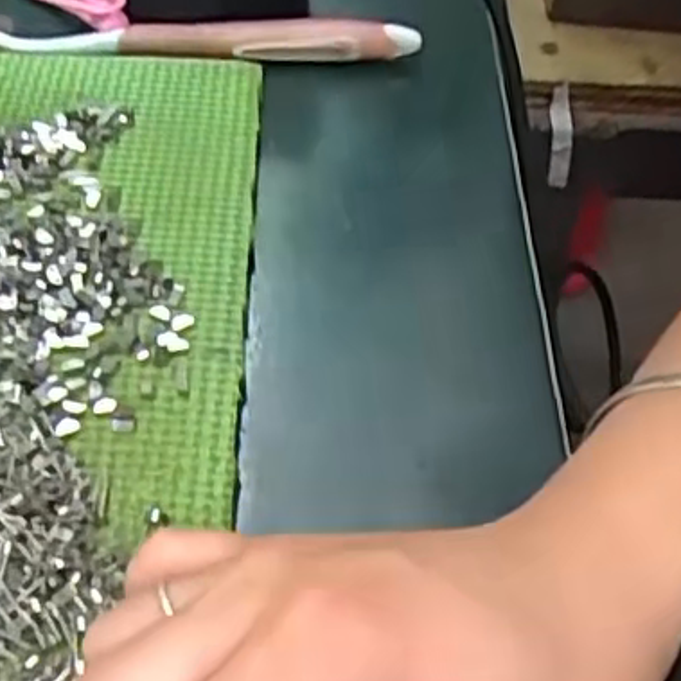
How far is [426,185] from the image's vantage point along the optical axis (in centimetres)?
36.4

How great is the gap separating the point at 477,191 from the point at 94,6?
0.584 ft

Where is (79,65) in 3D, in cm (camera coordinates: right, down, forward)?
(-9.8, -10.3, 38.6)

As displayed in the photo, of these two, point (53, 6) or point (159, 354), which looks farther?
point (53, 6)

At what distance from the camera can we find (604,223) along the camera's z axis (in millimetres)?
472

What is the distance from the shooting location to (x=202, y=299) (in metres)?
0.312

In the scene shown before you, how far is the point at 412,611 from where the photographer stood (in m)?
0.177

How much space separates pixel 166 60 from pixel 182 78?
11mm

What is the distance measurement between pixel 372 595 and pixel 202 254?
17.1 cm

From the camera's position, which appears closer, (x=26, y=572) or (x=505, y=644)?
(x=505, y=644)

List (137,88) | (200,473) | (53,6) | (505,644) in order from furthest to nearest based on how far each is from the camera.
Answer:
(53,6) → (137,88) → (200,473) → (505,644)

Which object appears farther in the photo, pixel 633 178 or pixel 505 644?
pixel 633 178

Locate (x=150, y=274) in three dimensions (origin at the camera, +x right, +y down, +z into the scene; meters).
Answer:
(-0.059, -0.020, 0.315)

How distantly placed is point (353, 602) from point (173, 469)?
0.354 feet

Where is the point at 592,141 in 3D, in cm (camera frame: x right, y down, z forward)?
(10.3, -8.2, 43.6)

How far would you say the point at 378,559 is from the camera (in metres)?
0.188

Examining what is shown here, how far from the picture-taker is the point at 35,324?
296 millimetres

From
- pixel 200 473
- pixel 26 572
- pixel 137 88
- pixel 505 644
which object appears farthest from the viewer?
pixel 137 88

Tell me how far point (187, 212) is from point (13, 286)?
0.209 ft

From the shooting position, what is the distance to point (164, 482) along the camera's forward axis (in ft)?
0.884

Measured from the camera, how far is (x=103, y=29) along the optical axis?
413 mm

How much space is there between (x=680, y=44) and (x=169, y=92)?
22.0 cm

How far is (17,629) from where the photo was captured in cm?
23.4
